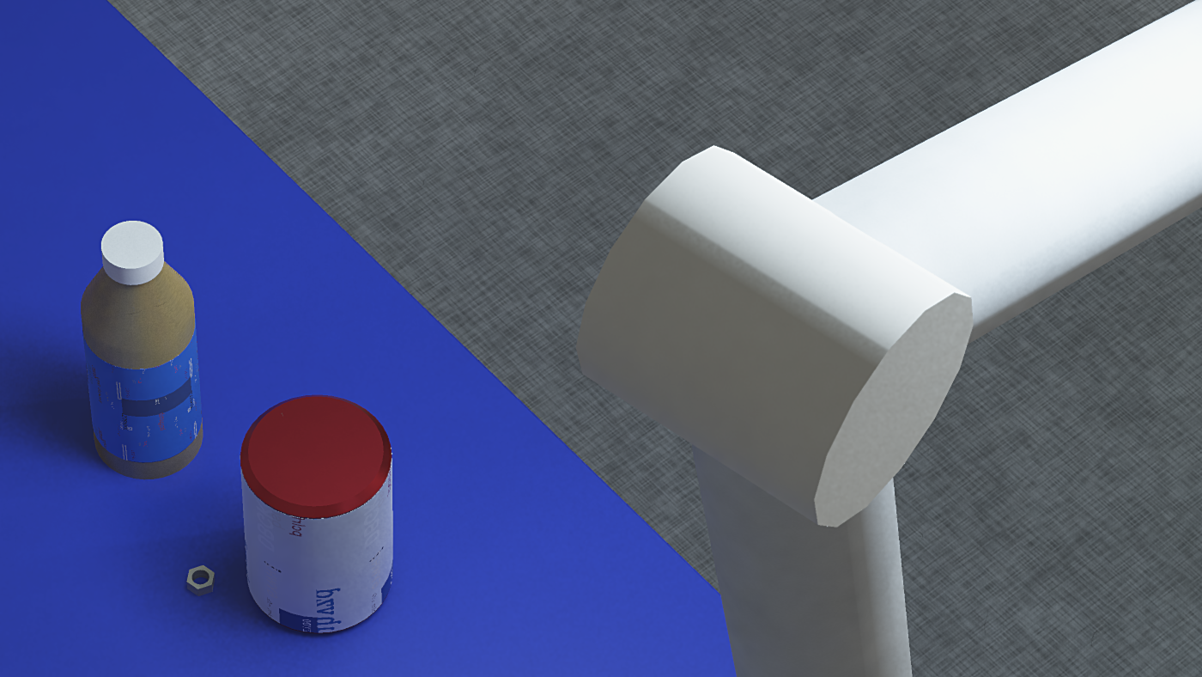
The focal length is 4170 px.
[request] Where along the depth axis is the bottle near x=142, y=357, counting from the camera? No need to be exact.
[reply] 2.1 metres
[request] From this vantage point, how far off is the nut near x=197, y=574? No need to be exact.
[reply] 2.1 metres
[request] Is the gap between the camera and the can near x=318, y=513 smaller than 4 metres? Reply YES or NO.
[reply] YES
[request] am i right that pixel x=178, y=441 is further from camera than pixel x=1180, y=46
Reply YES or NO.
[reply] YES
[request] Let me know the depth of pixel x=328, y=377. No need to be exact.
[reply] 2.2 metres
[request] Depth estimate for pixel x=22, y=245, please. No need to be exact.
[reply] 2.2 metres
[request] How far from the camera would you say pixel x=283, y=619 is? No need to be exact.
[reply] 2.1 metres
